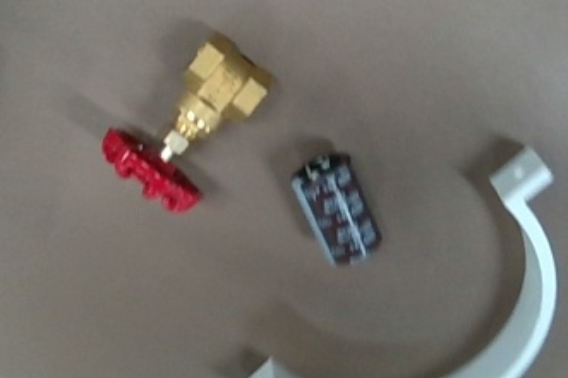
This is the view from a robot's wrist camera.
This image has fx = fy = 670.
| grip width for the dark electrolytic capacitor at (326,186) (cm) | 3 |
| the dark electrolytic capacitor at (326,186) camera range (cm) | 30 |
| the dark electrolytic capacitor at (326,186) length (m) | 0.05 |
